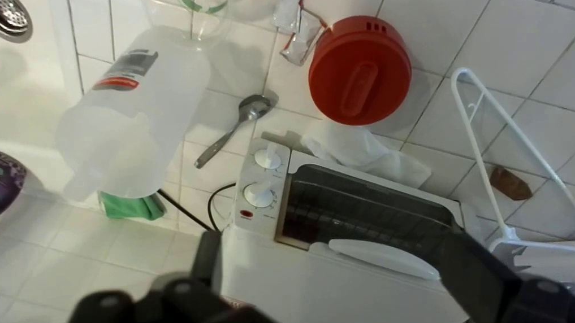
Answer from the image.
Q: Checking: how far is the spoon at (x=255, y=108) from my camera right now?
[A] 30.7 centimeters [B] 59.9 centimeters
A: B
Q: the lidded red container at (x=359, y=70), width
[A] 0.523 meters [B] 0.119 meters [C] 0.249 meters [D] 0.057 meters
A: B
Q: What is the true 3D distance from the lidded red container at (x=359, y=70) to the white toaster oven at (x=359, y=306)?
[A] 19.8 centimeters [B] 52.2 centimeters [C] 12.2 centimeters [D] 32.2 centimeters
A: D
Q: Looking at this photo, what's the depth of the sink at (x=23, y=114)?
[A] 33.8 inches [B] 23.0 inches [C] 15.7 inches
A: A
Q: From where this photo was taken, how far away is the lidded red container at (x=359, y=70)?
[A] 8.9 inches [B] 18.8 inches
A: B
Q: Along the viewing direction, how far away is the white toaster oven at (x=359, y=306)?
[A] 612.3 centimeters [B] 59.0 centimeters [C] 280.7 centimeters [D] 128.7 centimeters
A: B
